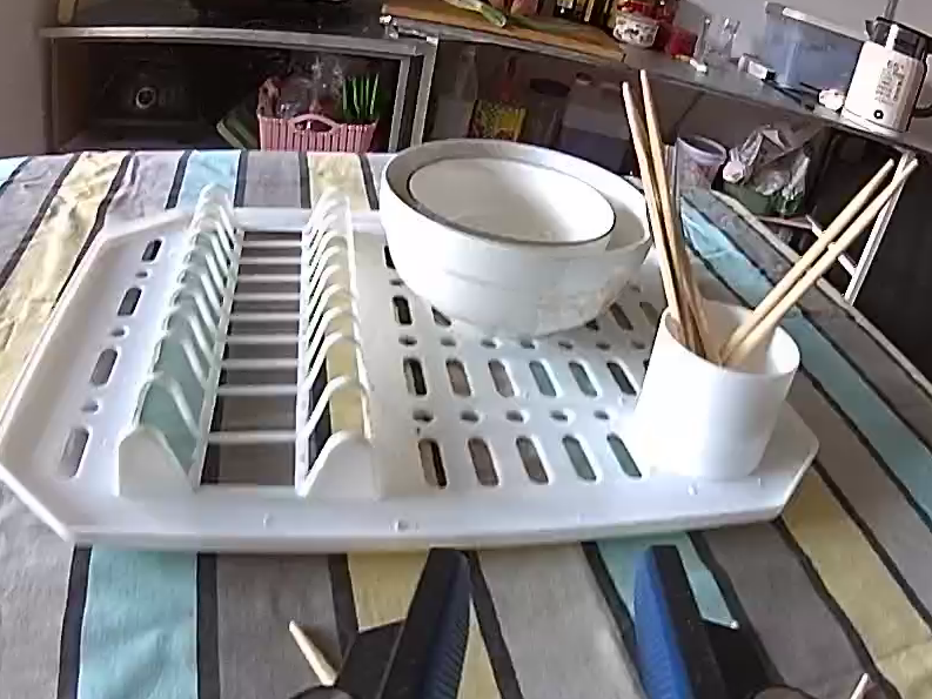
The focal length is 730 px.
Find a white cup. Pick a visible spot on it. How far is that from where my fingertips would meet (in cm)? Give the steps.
Where the fingertips would meet: at (545, 569), depth: about 13.1 cm
White cup: at (705, 418), depth: about 31.7 cm
Ahead = object depth - fingertip depth = 31.7 - 13.1 = 18.6 cm
Right of the fingertips: about 7.1 cm
Down from the fingertips: about -1.8 cm
Straight-line distance = sqrt(ahead^2 + right^2 + down^2) = sqrt(18.6^2 + 7.1^2 + (-1.8)^2) = 20.0 cm
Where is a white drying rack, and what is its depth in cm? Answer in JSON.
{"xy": [228, 376], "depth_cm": 32.9}
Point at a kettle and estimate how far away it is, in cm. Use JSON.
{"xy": [887, 80], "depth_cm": 125.5}
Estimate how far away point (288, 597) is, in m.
0.245
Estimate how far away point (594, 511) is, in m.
0.302
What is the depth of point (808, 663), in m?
0.268
